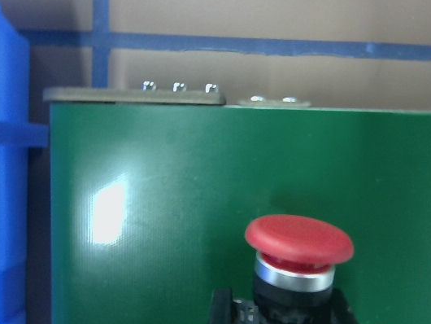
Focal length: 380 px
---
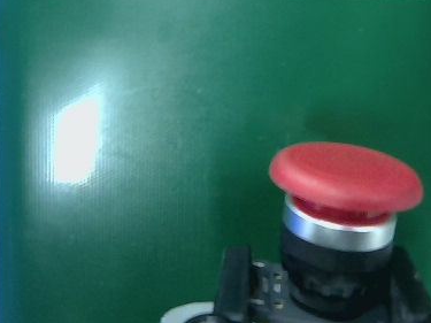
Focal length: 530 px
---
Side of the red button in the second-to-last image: right.
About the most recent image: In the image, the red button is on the right.
